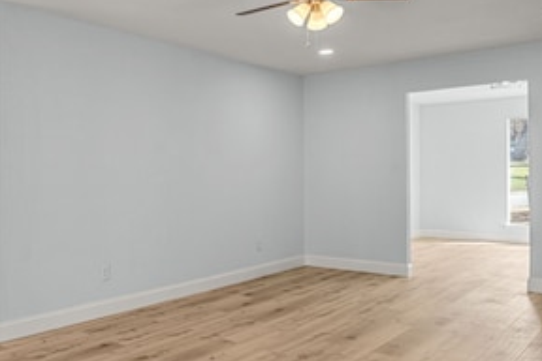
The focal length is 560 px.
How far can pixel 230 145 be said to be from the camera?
6.31 meters

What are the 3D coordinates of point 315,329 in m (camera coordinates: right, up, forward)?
(0.31, -1.18, 4.56)

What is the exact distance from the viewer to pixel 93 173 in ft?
14.9

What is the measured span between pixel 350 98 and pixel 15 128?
180 inches

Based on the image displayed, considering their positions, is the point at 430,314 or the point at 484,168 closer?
the point at 430,314

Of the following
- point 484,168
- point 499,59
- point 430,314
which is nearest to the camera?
point 430,314

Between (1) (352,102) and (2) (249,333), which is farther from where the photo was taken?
(1) (352,102)

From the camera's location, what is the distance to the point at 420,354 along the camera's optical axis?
4.10 m

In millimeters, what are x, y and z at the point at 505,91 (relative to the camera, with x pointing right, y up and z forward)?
(3801, 1518, 10518)

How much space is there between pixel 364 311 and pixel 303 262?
2447mm

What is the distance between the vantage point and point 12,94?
12.7 ft

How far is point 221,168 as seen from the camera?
242 inches

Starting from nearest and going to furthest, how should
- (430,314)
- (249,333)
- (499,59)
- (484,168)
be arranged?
(249,333) → (430,314) → (499,59) → (484,168)

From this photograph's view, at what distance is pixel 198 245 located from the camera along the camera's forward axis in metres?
5.78

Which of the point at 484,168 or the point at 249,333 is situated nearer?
the point at 249,333

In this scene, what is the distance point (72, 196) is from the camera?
4.37 metres

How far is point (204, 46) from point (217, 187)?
1514 millimetres

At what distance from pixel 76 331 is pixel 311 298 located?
244 centimetres

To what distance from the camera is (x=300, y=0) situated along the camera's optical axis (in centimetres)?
364

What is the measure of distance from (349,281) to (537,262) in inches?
71.9

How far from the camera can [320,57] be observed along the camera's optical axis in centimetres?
655

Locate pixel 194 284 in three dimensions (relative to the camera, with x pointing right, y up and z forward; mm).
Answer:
(-806, -1071, 5672)

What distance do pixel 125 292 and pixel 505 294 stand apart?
387 cm
